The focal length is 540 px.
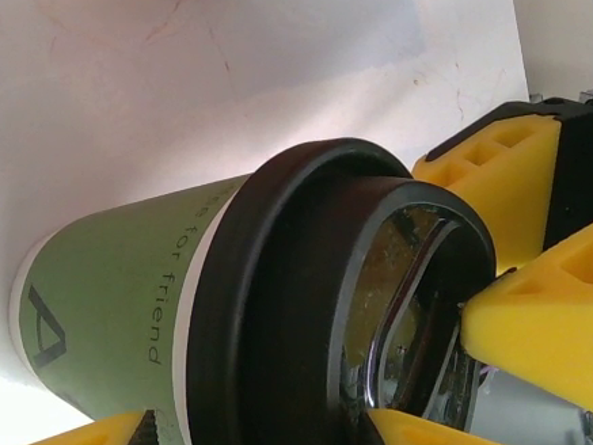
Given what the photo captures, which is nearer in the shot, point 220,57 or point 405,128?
point 220,57

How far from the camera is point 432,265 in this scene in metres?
0.123

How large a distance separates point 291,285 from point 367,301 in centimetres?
1.9

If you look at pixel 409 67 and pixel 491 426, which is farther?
pixel 491 426

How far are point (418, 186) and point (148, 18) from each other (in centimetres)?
14.6

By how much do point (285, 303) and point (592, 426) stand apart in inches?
36.13

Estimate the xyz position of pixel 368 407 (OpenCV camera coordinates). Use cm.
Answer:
(1.2, 3.2, 9.3)

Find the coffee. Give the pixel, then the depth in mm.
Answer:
(109, 320), 111 mm

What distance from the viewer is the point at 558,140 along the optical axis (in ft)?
0.541

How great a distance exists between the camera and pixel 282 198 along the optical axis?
0.305 feet

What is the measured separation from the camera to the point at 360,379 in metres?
0.093

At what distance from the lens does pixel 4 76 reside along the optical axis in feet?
0.520

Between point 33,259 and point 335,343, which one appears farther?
point 33,259

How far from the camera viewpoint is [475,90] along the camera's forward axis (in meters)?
0.482

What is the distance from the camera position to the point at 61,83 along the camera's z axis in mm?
174

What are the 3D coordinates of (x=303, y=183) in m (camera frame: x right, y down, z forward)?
(0.001, -0.007, 0.099)

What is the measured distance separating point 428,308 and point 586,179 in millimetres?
84

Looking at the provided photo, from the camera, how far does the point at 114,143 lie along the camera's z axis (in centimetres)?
19.0
